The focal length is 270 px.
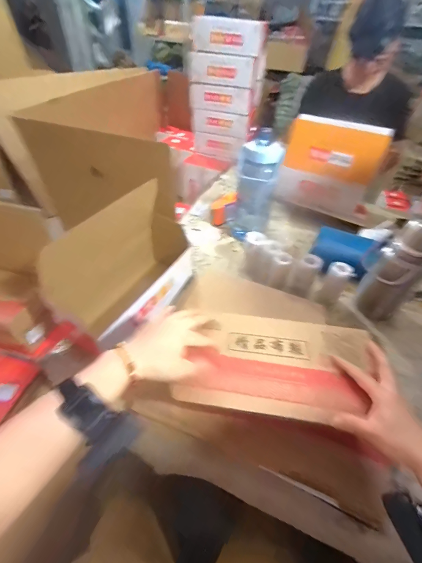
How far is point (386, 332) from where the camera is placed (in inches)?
24.84

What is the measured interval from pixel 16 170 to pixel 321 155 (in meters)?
2.048

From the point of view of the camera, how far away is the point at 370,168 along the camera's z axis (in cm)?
93.5

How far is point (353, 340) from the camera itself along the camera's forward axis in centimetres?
42.3

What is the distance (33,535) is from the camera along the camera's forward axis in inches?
10.44

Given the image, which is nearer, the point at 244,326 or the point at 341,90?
the point at 244,326

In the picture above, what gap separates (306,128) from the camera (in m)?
0.935

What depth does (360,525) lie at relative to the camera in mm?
418

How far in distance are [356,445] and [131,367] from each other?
0.370 meters

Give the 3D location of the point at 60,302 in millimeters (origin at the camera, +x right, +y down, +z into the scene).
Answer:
(-276, 39, 495)

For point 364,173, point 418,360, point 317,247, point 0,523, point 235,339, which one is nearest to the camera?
point 0,523

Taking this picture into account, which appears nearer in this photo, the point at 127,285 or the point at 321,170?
the point at 127,285

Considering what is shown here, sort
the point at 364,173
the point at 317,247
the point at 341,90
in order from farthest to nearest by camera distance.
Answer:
the point at 341,90
the point at 364,173
the point at 317,247

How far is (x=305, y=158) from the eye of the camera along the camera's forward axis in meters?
1.026

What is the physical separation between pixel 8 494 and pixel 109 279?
0.388 meters

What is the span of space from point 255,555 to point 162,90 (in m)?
2.221

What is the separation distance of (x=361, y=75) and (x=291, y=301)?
105.3cm

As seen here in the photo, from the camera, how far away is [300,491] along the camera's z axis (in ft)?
1.519

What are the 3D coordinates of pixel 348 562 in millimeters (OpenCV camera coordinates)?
(344, 699, 675)

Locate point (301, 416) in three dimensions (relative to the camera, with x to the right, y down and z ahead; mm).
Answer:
(114, 171, 342)

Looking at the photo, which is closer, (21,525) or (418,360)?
(21,525)

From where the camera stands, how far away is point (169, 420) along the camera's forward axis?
1.479 ft

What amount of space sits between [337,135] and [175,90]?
1529 mm
